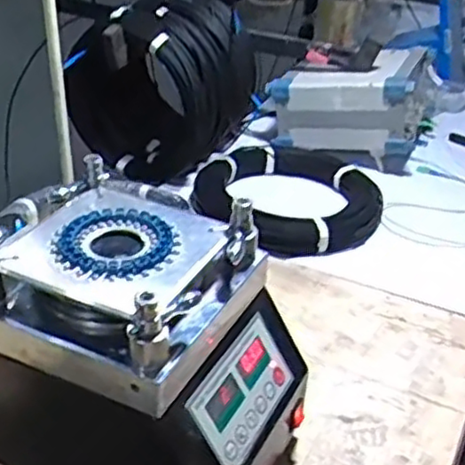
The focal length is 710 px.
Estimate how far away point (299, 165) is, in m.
1.284
